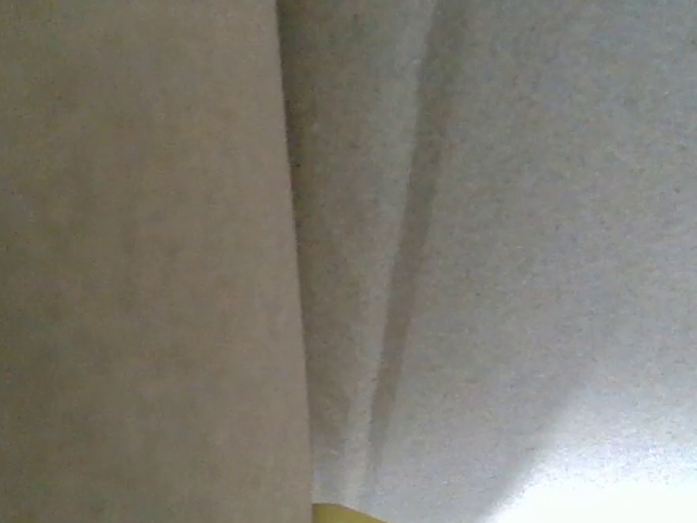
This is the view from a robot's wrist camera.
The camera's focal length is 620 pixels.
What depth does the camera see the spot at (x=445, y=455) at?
About 11.6 cm from the camera.
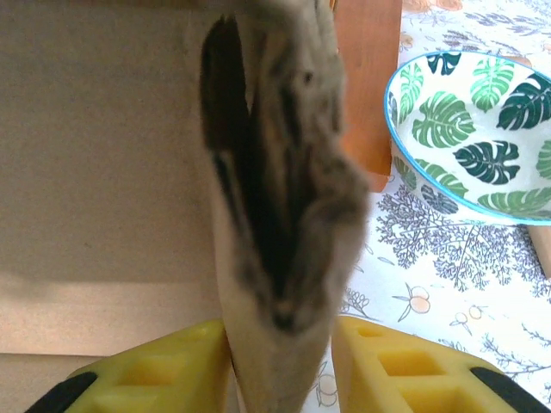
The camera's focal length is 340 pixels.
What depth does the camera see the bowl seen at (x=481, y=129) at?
About 22.7 cm from the camera.
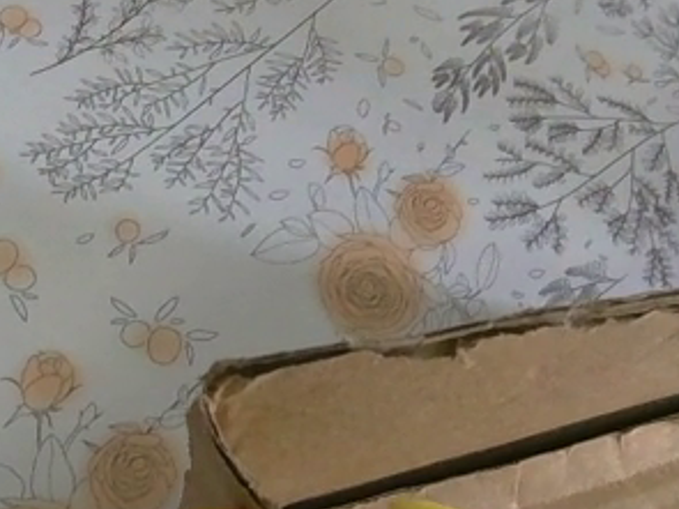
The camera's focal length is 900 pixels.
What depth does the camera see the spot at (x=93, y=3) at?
About 33.7 cm from the camera.
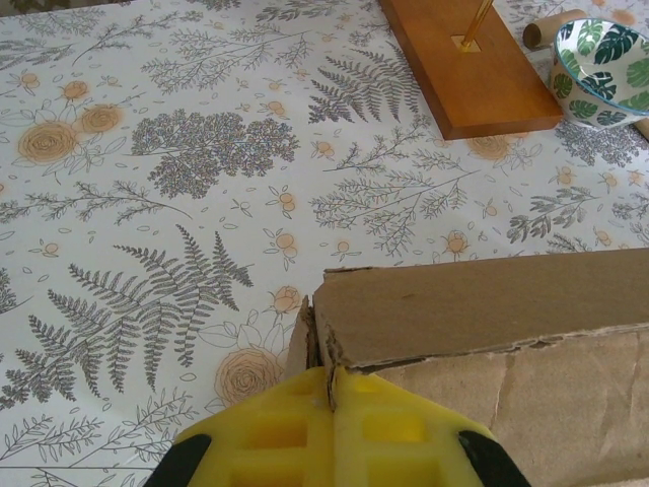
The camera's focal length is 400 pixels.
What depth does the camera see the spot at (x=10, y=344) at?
About 23.3 cm from the camera.
